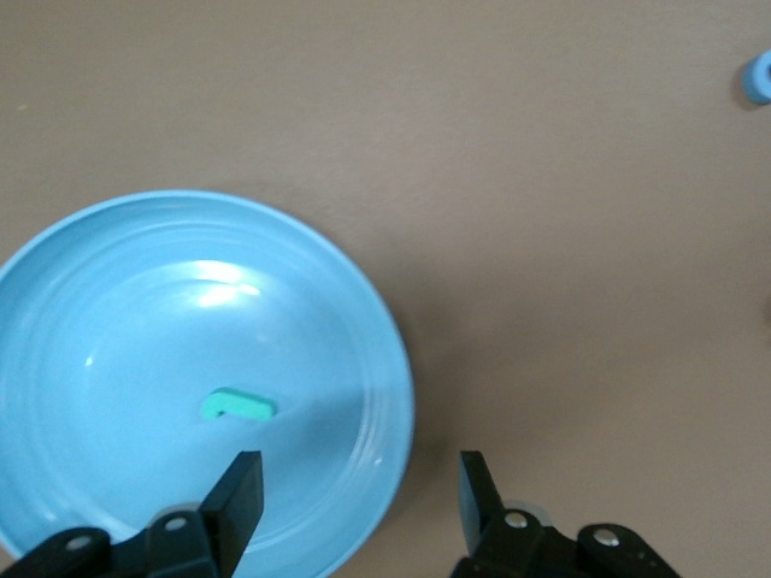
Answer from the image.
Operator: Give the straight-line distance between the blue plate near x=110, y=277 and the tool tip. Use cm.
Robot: The Euclidean distance from the gripper fingertips to the blue plate near x=110, y=277 is 14.6 cm.
